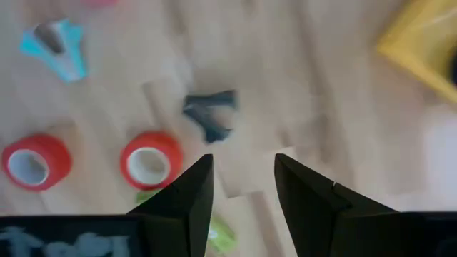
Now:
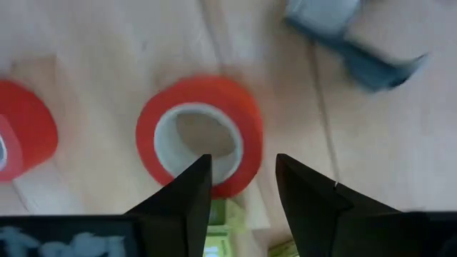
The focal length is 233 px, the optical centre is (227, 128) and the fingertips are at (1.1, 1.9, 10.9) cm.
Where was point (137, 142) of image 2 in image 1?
[120, 166]
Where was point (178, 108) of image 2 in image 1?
[140, 149]
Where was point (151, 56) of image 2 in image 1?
[124, 123]
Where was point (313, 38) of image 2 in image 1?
[194, 118]
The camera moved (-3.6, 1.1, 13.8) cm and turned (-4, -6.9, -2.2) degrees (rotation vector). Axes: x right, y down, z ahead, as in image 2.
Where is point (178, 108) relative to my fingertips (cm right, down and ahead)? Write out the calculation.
Match in image 1: (140, 149)
Lens distortion: small
With the camera's turn undone = (140, 149) rotated by (4, 6.9, 2.2) degrees = (171, 130)
Parallax in y = 130 - 108 = 22 px
Pixels from centre = 130 - 128 = 2 px
Depth = (focal length * move down - pixels from centre * move ahead) / parallax = (233 * 1.1 - 2 * 13.8) / 22 = (256.3 - 27.6) / 22 = 228.7 / 22 = 10.4 cm
Right of the camera = (x - centre x) * depth / focal length = (178 - 227) * 10.4 / 233 = -2.2 cm
Down from the camera = (y - centre y) * depth / focal length = (108 - 128) * 10.4 / 233 = -0.9 cm
Offset = (right, down, depth) - fingertips = (-2.2, -0.9, 10.4) - (1.1, 1.9, 10.9) = (-3.3, -2.8, -0.5) cm
Would closing now pinch that exact spot? no
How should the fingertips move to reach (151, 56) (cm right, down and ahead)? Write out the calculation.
Match in image 1: (124, 123)
Lens distortion: small
With the camera's turn undone = (124, 123) rotated by (4, 6.9, 2.2) degrees = (156, 104)
Parallax in y = 104 - 56 = 48 px
Pixels from centre = 104 - 128 = -24 px
Depth = (focal length * move down - pixels from centre * move ahead) / parallax = (233 * 1.1 - (-24) * 13.8) / 48 = (256.3 - (-331.2)) / 48 = 587.5 / 48 = 12.2 cm
Right of the camera = (x - centre x) * depth / focal length = (151 - 227) * 12.2 / 233 = -4.0 cm
Down from the camera = (y - centre y) * depth / focal length = (56 - 128) * 12.2 / 233 = -3.8 cm
Offset = (right, down, depth) - fingertips = (-4.0, -3.8, 12.2) - (1.1, 1.9, 10.9) = (-5.1, -5.7, 1.3) cm
Would closing now pinch that exact spot? no
